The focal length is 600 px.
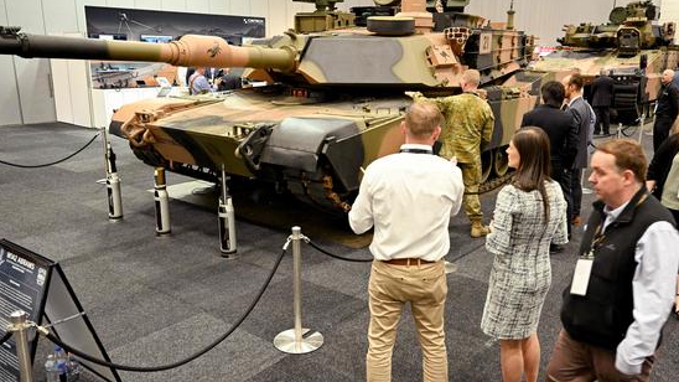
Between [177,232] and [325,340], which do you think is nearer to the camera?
[325,340]

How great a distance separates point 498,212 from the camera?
3.08 m

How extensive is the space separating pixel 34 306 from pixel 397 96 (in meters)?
5.14

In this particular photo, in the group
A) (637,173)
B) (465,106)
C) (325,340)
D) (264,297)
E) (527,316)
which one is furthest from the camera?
(465,106)

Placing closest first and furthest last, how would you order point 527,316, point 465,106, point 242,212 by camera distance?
1. point 527,316
2. point 465,106
3. point 242,212

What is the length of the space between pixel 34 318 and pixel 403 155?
2.20m

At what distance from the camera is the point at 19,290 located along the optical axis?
351 cm

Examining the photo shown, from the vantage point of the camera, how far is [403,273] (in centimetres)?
311

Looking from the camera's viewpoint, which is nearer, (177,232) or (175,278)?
(175,278)

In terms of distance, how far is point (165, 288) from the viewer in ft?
18.5

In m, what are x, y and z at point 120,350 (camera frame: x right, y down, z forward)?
(-1.62, 1.18, 4.51)

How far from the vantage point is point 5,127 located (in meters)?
15.8

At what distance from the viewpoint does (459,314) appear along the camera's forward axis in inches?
196

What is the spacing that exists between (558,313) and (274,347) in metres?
2.37

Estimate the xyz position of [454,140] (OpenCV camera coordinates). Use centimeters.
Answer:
(126, -55, 654)

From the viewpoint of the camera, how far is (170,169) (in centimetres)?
841

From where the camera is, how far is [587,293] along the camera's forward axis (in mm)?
2566

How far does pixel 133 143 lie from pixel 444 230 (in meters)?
5.45

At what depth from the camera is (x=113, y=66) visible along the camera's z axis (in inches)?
593

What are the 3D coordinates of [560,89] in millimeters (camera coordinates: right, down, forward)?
(2176, -993, 5800)

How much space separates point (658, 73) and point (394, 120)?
1263cm

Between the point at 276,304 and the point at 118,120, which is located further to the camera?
the point at 118,120

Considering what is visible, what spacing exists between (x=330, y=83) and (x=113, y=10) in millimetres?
10799
